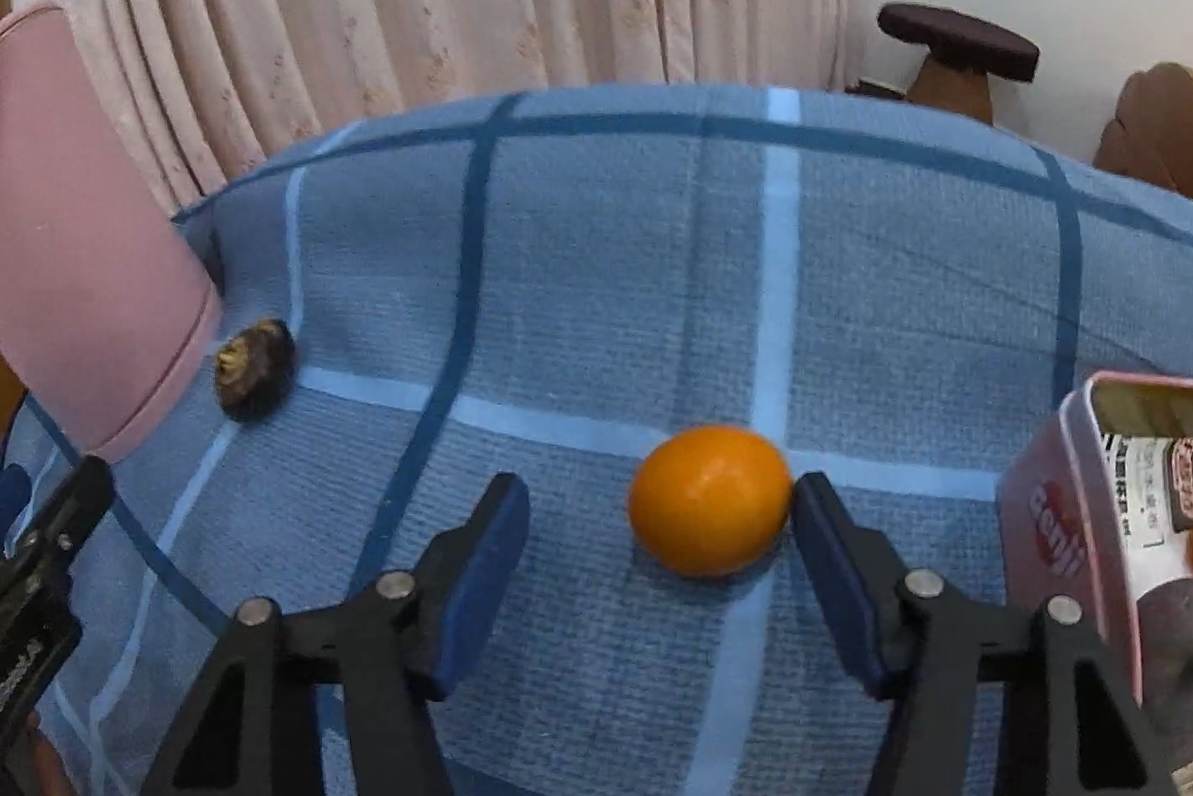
The estimated width of the orange at pixel column 711, row 511 is 0.036 m.
The distance of the worktop at pixel column 880, row 300 from the tin at pixel column 1059, row 518 is about 0.084 m.
